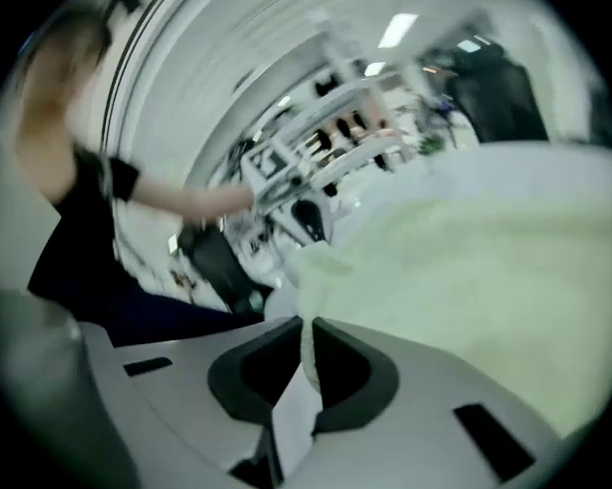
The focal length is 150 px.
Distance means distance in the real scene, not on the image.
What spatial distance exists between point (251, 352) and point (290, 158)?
9.84 inches

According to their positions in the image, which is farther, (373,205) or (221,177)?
(221,177)

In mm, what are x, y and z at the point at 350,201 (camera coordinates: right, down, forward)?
(427, -414, 1368)

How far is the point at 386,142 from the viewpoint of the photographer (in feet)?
2.463

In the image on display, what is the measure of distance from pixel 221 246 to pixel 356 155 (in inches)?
41.94

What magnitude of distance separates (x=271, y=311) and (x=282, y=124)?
3.440 ft

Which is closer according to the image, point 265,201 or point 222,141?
point 265,201

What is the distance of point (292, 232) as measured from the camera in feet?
0.760

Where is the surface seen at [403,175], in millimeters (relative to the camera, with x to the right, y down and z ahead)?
(256, -183, 332)

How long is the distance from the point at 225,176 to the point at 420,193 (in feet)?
4.503

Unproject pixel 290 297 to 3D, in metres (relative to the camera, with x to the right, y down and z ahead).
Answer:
(-0.031, 0.104, 0.282)

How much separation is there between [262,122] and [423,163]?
1017 millimetres

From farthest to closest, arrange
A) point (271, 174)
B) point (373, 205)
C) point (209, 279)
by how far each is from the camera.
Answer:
point (209, 279) > point (373, 205) > point (271, 174)

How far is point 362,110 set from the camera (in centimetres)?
101.9

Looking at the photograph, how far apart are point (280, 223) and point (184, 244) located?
1114 mm

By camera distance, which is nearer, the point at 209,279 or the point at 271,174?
the point at 271,174

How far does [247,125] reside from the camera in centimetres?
122.6

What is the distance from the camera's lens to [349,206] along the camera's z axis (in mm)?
1305

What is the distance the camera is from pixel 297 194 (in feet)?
0.806

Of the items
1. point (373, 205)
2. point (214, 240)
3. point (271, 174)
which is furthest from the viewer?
point (214, 240)

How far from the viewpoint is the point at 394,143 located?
74.0 centimetres

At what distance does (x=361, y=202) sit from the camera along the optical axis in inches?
15.09

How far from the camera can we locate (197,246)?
91.8 centimetres
